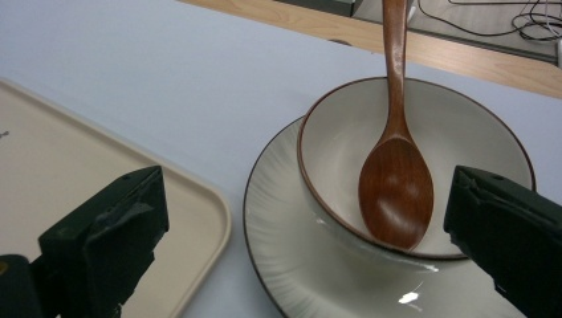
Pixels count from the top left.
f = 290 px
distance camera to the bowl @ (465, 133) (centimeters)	16.9
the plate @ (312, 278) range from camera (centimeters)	17.5
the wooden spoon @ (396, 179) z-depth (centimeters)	16.7
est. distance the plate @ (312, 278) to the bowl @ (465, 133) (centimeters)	12.7
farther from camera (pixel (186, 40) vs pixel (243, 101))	pixel (186, 40)
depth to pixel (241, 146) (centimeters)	25.1
